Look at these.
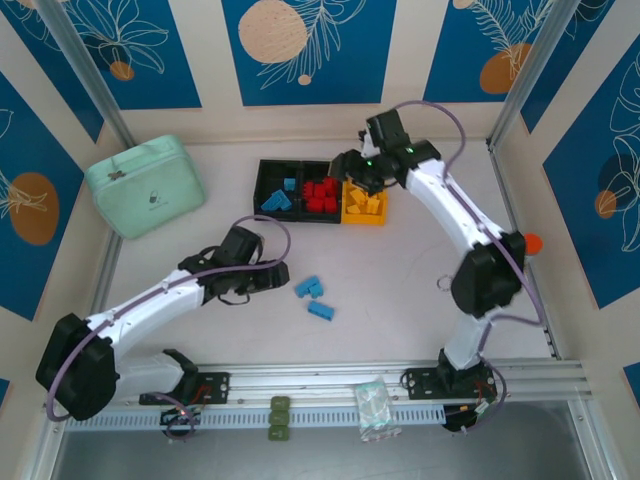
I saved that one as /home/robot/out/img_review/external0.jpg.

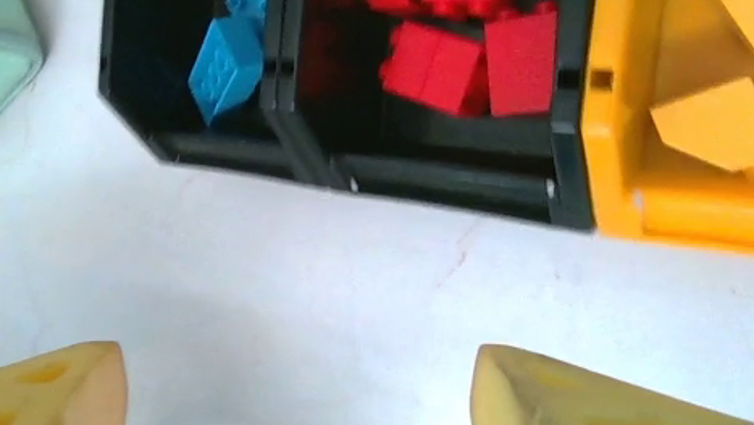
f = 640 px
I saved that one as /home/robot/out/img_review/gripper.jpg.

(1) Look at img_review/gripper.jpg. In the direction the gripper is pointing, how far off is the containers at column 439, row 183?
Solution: 16.3 cm or so.
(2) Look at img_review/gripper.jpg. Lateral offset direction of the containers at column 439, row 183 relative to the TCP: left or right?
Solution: Should be right.
